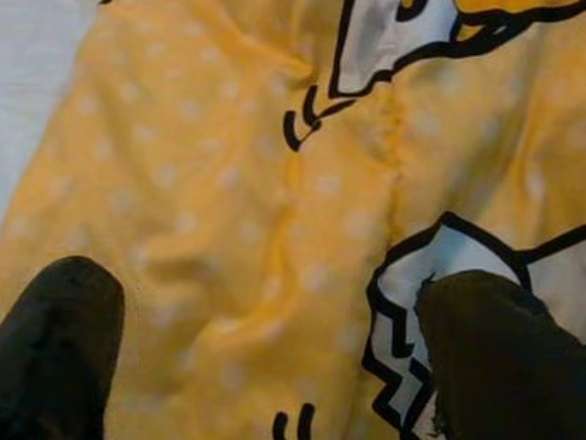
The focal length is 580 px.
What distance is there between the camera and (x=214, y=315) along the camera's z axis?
22.6 cm

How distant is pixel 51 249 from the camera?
236mm

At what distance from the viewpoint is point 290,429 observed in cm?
21.4

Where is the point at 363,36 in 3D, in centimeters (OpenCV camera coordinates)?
(3.1, -8.1, 26.5)

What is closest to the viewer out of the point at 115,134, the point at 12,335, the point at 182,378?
the point at 12,335

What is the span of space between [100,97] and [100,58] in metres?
0.04

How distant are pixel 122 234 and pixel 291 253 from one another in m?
0.07

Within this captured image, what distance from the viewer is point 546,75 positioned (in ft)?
0.84

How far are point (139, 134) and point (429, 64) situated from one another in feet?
0.43

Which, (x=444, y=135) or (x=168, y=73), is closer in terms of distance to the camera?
(x=444, y=135)

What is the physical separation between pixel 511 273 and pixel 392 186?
0.200 feet

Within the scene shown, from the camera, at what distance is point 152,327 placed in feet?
0.73

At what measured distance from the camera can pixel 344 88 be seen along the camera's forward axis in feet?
0.90

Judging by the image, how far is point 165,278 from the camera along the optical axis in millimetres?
231

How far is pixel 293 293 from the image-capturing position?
0.723 feet

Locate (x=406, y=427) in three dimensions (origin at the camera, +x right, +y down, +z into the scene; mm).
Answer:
(45, 84, 234)

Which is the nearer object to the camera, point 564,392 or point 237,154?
point 564,392
